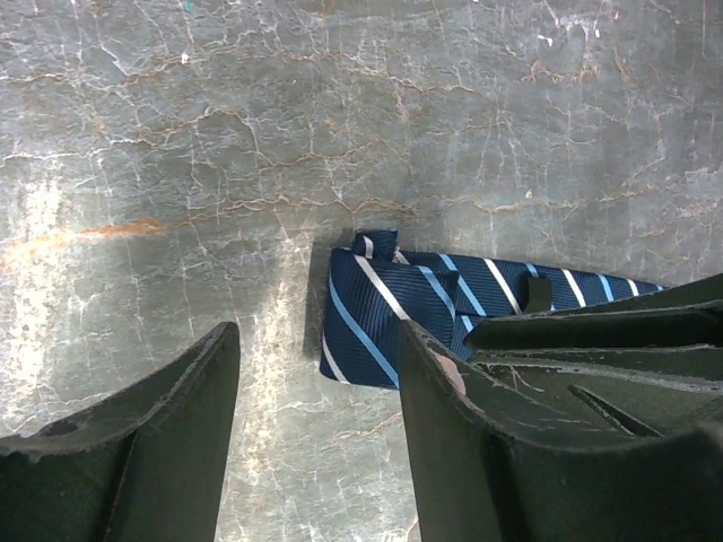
depth check: the surface at [519, 90] vs the surface at [243, 123], which is farther
Reply in plain English.
In this photo, of the surface at [519, 90] and the surface at [243, 123], the more distant one is the surface at [519, 90].

Estimate depth: the surface at [218, 89]. Reply in plain English.
From where the picture was taken, the surface at [218, 89] is about 184 millimeters away.

What distance separates the surface at [415, 186] from the surface at [293, 241]? Reply in plain English.
In the real scene, the surface at [415, 186] and the surface at [293, 241] are separated by 63 millimeters, point to point.

Need to know if the surface at [668, 379] is further from the camera than the surface at [415, 186]. Return a boolean.
False

